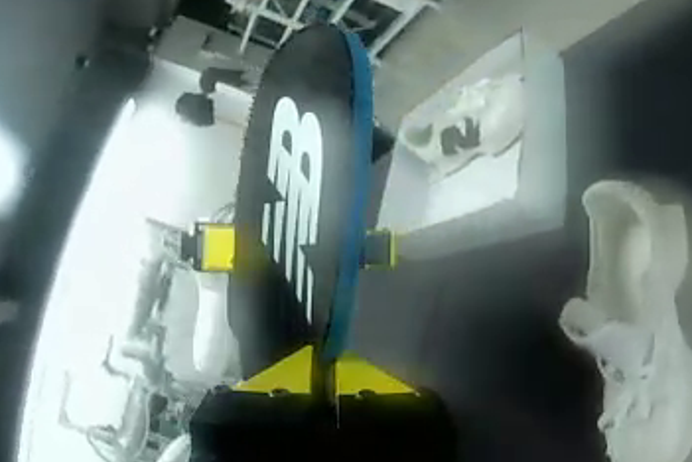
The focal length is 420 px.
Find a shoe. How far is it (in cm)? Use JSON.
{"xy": [482, 123], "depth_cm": 65.1}
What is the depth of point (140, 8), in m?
4.284
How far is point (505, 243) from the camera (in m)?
0.579
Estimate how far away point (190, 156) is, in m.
4.571
